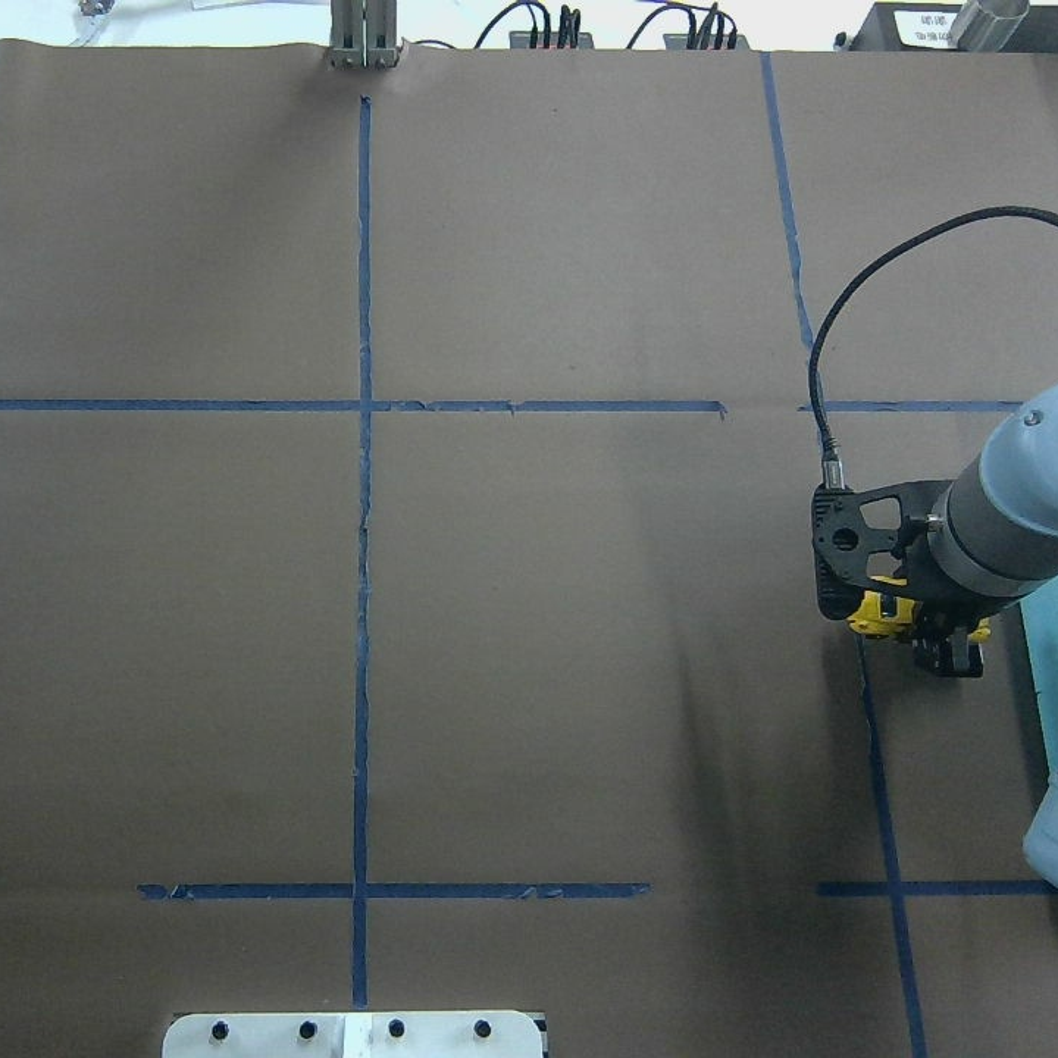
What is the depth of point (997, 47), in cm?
105.2
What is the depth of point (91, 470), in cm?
87.6
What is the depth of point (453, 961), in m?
0.740
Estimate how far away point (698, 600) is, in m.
0.837
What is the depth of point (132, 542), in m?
0.852
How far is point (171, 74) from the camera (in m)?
1.026
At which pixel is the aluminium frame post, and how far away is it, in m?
(365, 33), 0.991 m
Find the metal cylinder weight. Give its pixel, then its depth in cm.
(977, 25), 108.0 cm
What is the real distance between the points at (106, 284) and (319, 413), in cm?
23.7
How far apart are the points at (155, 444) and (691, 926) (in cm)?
57.5
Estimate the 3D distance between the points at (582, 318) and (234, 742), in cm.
48.3
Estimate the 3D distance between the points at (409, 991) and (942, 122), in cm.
95.0
